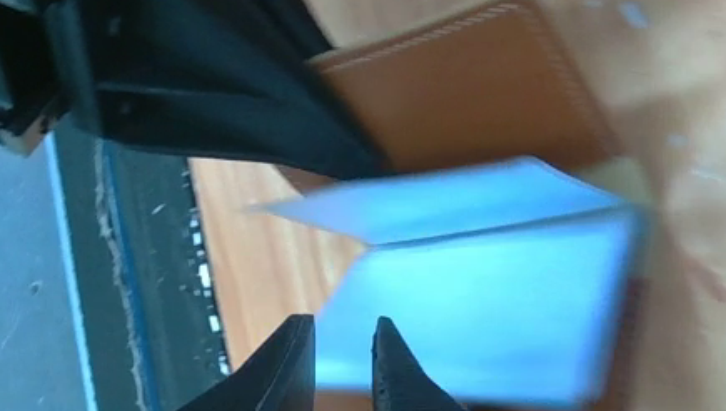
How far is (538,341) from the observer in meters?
0.173

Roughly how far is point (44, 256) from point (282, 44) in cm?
32.1

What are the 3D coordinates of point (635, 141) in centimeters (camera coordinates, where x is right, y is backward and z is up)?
(7.6, -20.1, 1.8)

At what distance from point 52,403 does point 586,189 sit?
0.363 m

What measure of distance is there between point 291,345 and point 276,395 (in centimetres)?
2.4

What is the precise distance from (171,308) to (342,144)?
190 millimetres

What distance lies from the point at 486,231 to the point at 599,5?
0.073 metres

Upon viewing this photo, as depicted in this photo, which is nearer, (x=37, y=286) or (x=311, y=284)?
(x=311, y=284)

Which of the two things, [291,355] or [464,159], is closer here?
[291,355]

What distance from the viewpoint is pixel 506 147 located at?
7.57 inches

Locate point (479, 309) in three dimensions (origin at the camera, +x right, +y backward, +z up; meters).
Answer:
(0.032, -0.194, -0.028)

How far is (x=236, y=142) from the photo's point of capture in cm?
20.8

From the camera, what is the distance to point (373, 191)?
21.0cm

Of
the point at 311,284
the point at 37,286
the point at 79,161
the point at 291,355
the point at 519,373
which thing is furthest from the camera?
the point at 37,286

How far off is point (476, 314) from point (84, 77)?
0.390ft

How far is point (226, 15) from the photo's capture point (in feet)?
0.560

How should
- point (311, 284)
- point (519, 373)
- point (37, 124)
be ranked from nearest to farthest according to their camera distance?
point (519, 373) → point (37, 124) → point (311, 284)

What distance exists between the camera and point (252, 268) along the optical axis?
31.2 cm

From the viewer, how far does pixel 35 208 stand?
452 millimetres

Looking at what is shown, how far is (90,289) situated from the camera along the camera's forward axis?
0.399m

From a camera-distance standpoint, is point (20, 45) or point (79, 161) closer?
point (20, 45)

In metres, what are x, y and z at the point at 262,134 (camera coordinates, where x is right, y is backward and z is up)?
(-0.028, -0.203, 0.020)

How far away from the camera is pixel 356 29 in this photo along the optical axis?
0.276 meters
